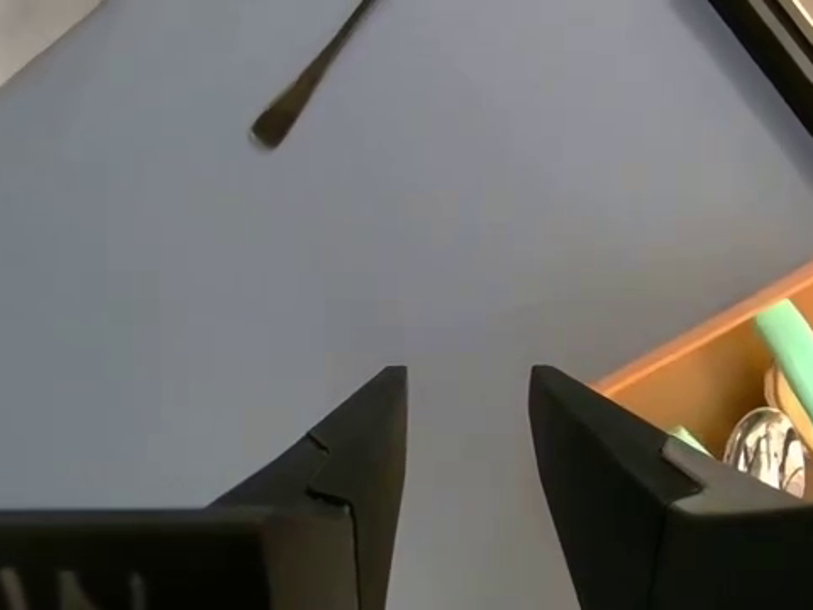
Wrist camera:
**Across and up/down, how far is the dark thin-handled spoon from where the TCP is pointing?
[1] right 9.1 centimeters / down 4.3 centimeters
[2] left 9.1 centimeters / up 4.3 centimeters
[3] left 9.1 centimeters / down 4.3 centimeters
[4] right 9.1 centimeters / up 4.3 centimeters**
2

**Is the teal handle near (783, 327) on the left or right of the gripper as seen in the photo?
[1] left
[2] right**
2

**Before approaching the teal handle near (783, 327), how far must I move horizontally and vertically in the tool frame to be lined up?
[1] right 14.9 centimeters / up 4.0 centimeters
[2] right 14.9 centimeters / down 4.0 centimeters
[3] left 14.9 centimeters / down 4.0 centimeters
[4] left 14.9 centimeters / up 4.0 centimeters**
2

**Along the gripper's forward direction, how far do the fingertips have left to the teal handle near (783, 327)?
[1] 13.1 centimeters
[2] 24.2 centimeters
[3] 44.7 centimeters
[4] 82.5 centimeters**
1

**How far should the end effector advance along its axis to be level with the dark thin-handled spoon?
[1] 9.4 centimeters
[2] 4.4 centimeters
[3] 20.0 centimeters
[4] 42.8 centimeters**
3

